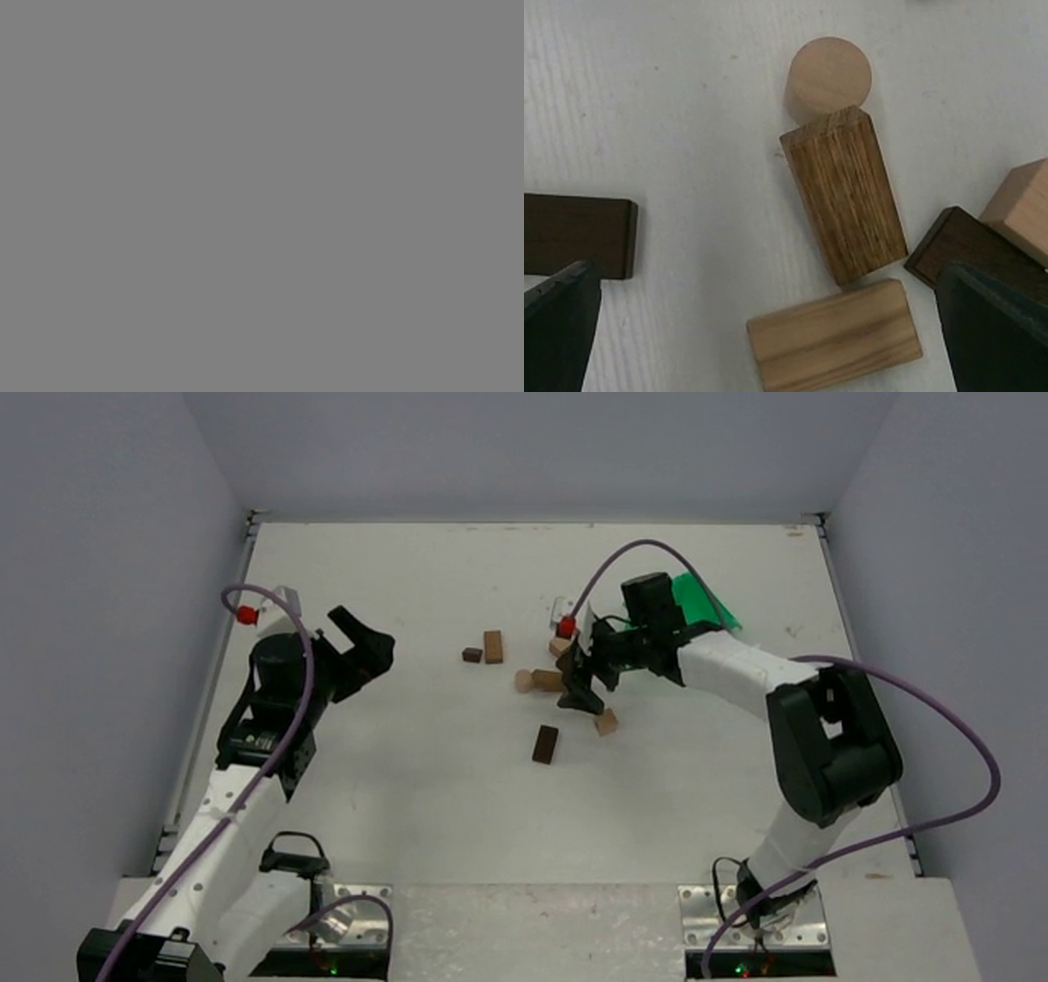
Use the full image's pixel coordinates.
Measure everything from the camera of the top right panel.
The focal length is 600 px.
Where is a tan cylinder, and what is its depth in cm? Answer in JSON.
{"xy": [826, 78], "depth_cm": 21.2}
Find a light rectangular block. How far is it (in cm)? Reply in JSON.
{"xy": [834, 339], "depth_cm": 21.4}
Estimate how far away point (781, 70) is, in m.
0.24
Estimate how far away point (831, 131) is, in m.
0.20
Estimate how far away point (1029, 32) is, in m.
0.24
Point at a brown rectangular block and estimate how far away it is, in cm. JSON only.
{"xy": [842, 194], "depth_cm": 20.6}
